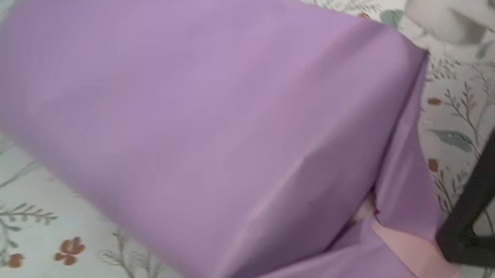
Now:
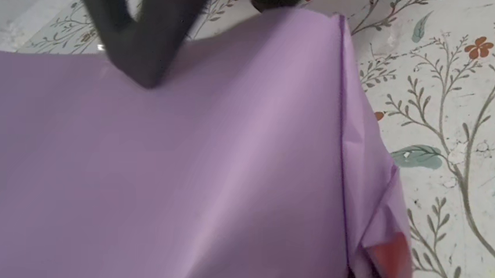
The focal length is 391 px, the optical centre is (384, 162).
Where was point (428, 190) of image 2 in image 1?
[458, 163]
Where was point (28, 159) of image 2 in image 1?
[255, 55]
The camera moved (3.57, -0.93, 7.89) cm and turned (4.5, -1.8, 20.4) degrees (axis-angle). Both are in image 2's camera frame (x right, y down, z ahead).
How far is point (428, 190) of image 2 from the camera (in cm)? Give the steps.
Match in image 1: (458, 163)
Lens distortion: small
With the camera's turn undone = (458, 163) rotated by (-4.5, 1.8, -20.4) degrees = (472, 165)
Disparity in x = 472 - 428 = 44 px
Pixels from centre = 472 - 384 = 88 px
Depth = (focal length * move right - pixels from centre * move ahead) / disparity = (391 * 3.57 - 88 * 7.89) / 44 = (1395.87 - 694.32) / 44 = 701.55 / 44 = 15.9 cm
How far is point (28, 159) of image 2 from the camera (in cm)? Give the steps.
Match in image 1: (255, 55)
Lens distortion: small, but non-square pixels can throw off triangulation
Estimated depth ≈ 11.1 cm
